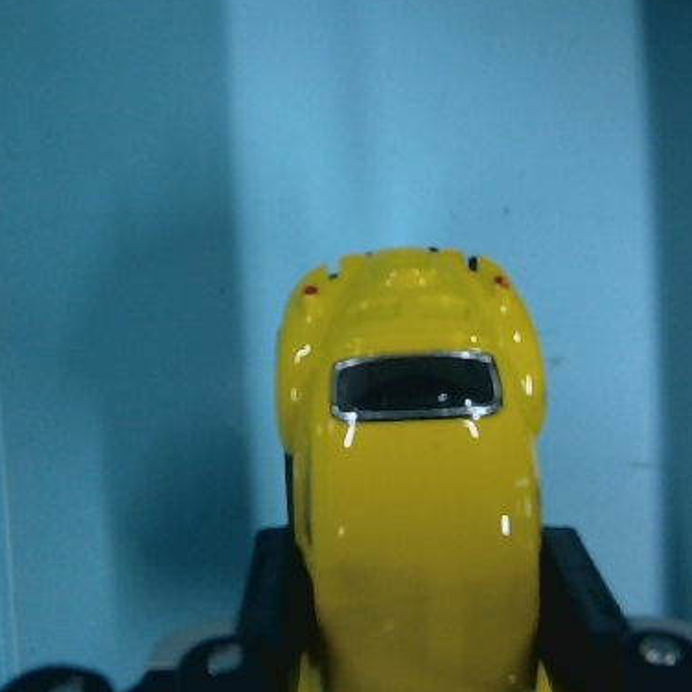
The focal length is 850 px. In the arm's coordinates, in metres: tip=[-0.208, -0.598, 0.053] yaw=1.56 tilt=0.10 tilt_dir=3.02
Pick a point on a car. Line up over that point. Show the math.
Car: at (409, 356)
Spot straight below the gripper: (418, 582)
Gap right in the picture ≈ -0.002 m
Gap up in the picture ≈ 0.045 m
Picture right, in the arm's axes = (cos(yaw), sin(yaw)) = (cos(1.56), sin(1.56)) = (0.011, 1.000)
Picture up, in the arm's axes = (-sin(yaw), cos(yaw)) = (-1.000, 0.011)
Move = gap right * picture right + gap up * picture up = -0.002 * (0.011, 1.000) + 0.045 * (-1.000, 0.011) = (-0.045, -0.002) m
Target = tip + move = (-0.208, -0.598) + (-0.045, -0.002) = (-0.253, -0.600) m
Distance to move = sqrt((-0.045)^2 + (-0.002)^2) = 0.045 m
Already lined up (within 0.02 m)? 0.045 >= 0.02, so no
